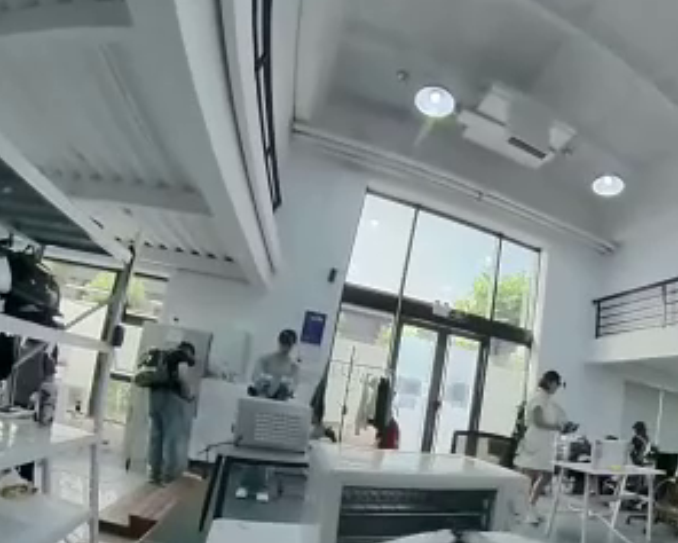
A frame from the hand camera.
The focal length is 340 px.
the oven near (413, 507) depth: 52 centimeters
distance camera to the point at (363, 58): 513 centimeters
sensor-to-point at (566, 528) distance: 241 centimeters
